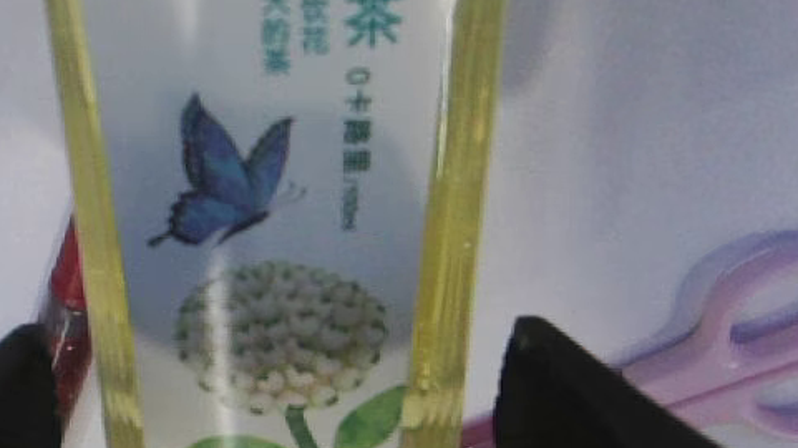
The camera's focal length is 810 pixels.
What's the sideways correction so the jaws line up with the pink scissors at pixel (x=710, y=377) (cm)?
9.7 centimetres right.
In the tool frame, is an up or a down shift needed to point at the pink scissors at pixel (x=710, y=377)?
Down.
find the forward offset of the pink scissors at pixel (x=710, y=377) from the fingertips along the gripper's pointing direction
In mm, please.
44 millimetres.
